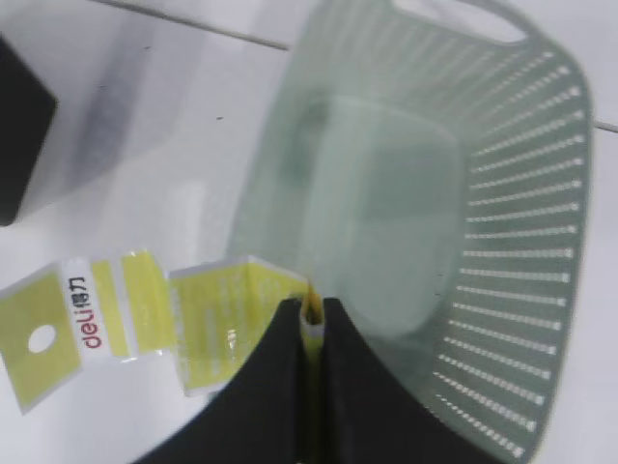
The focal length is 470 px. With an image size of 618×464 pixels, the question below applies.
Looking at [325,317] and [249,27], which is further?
[249,27]

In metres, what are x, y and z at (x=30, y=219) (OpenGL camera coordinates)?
(-0.151, -0.003, -0.258)

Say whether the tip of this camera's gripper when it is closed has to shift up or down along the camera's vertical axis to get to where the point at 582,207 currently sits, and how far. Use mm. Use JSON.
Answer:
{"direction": "up", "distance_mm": 28}

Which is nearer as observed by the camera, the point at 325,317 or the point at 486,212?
the point at 325,317

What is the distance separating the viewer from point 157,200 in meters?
0.27

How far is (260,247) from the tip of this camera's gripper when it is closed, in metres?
0.16

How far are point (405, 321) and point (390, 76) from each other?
148 millimetres

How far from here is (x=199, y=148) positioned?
280mm

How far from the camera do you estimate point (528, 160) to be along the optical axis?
262mm

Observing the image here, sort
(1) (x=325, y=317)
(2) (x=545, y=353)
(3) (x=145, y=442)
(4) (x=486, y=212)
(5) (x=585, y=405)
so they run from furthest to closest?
1. (5) (x=585, y=405)
2. (4) (x=486, y=212)
3. (3) (x=145, y=442)
4. (2) (x=545, y=353)
5. (1) (x=325, y=317)

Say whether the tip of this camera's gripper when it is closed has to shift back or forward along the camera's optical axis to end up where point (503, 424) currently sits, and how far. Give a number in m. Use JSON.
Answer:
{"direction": "forward", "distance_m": 0.101}

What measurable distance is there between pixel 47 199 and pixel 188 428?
233 mm

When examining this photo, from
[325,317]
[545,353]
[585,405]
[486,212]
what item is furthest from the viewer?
[585,405]

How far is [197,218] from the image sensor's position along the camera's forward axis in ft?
0.90

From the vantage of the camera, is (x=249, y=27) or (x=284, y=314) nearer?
(x=284, y=314)

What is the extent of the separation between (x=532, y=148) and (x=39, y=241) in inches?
10.71

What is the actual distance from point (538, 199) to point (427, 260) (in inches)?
3.02

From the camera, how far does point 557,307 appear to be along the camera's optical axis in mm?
222

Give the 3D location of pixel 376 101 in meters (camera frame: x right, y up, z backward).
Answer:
(0.041, 0.071, -0.301)

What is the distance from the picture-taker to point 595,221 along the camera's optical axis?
1.080 ft

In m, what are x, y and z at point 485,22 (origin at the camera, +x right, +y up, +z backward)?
(0.120, 0.131, -0.329)

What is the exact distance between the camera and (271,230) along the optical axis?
0.926 feet

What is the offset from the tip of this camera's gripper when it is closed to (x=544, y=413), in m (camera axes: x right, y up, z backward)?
(0.102, -0.061, -0.087)

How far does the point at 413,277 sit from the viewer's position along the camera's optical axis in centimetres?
29.7

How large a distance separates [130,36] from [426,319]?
0.803ft

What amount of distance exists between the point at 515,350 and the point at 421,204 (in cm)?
10.4

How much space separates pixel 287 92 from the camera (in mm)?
294
